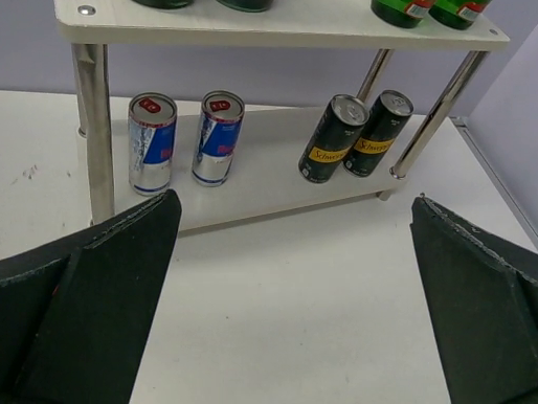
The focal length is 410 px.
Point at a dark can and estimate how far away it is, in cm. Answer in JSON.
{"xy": [391, 110], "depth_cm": 58.0}
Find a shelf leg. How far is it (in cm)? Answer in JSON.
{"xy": [473, 61], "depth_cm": 53.2}
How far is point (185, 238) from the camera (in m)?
0.580
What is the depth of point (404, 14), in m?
0.429
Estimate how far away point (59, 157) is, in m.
0.605
